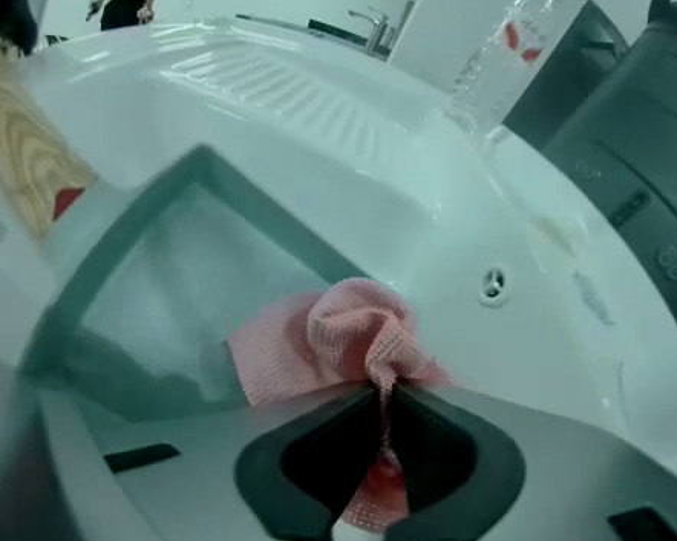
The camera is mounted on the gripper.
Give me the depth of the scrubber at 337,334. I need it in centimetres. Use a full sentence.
The camera is separated from the scrubber at 337,334 by 10.9 cm.
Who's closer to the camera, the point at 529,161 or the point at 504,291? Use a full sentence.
Of the point at 529,161 and the point at 504,291, the one in front from the camera's view is the point at 504,291.
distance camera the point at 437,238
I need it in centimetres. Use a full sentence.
Relative to the camera, the point at 437,238 sits at a depth of 19.2 cm.
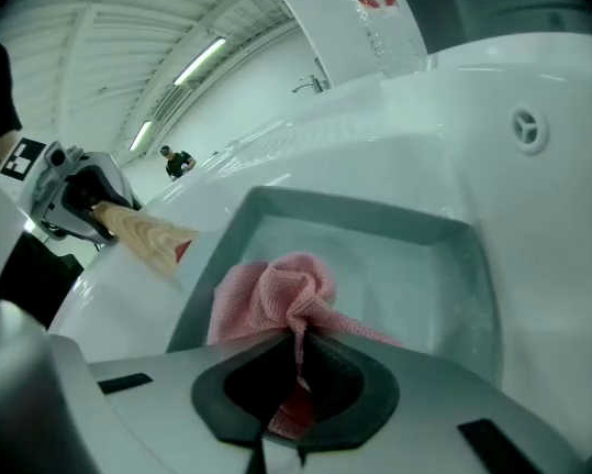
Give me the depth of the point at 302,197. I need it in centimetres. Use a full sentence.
The camera is separated from the point at 302,197 by 14.1 cm.
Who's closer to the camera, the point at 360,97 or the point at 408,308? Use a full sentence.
Of the point at 360,97 and the point at 408,308, the one in front from the camera's view is the point at 408,308.
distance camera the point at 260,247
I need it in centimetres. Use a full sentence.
Relative to the camera, the point at 260,247 sits at a depth of 14.7 cm.
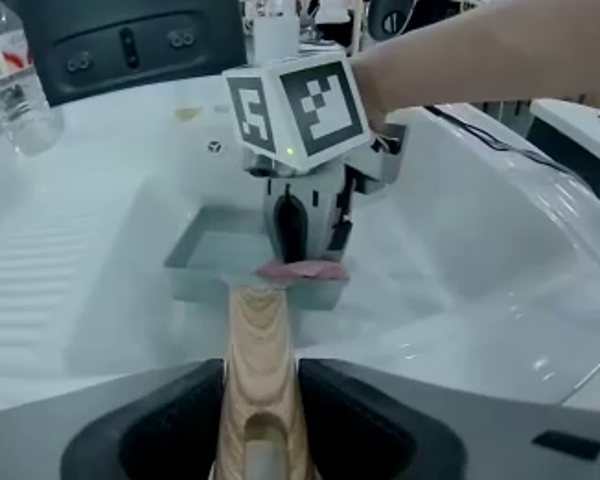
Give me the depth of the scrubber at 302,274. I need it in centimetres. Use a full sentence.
The camera is separated from the scrubber at 302,274 by 22.3 cm.
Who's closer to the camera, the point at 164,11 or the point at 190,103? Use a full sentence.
Of the point at 164,11 and the point at 190,103, the one in front from the camera's view is the point at 190,103.
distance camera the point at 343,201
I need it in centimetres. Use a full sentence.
Relative to the camera, the point at 343,201 sits at a depth of 21.9 cm.
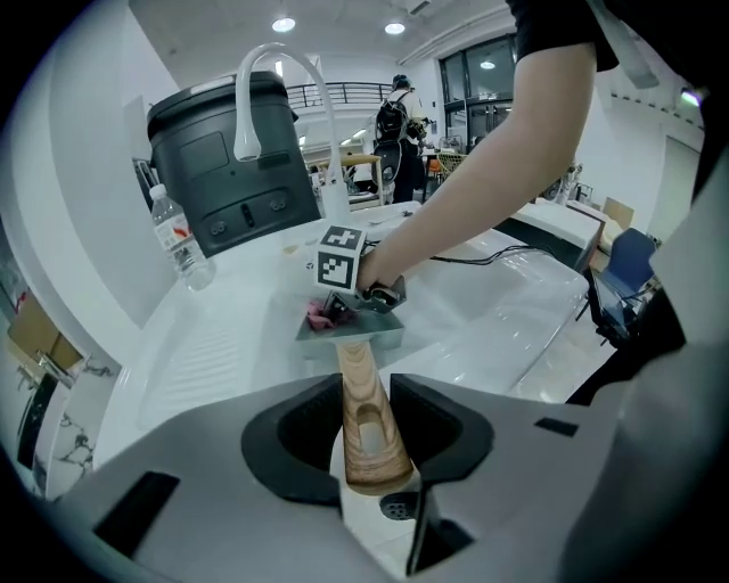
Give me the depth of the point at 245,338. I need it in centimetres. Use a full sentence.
The camera is separated from the point at 245,338 by 23.0 cm.
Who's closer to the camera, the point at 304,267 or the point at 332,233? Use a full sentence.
Of the point at 304,267 and the point at 332,233, the one in front from the camera's view is the point at 332,233.
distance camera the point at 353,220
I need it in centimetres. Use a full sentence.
Relative to the camera, the point at 353,220 sits at a depth of 42.3 cm.
